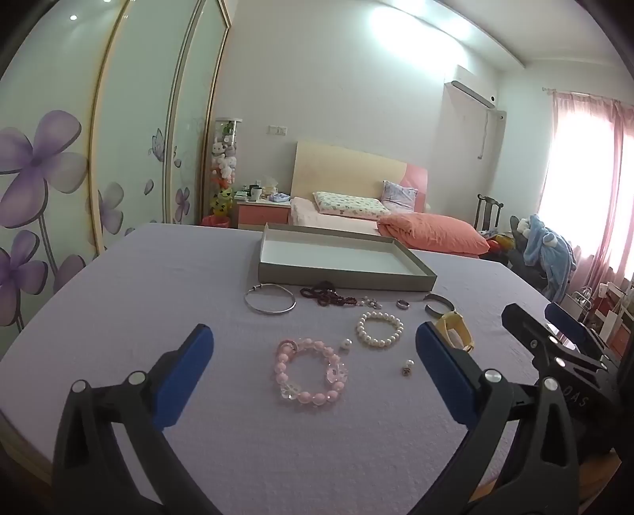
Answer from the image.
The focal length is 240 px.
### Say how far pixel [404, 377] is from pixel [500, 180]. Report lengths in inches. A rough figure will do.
Roughly 134 inches.

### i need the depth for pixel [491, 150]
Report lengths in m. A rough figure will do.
Roughly 2.48 metres.

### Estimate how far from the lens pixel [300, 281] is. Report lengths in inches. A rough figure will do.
Roughly 15 inches.

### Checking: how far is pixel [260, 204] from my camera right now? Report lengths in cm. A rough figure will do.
Roughly 200 centimetres.

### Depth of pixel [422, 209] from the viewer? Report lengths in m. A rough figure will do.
Roughly 2.52 metres.

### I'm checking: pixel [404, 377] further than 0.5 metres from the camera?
No.

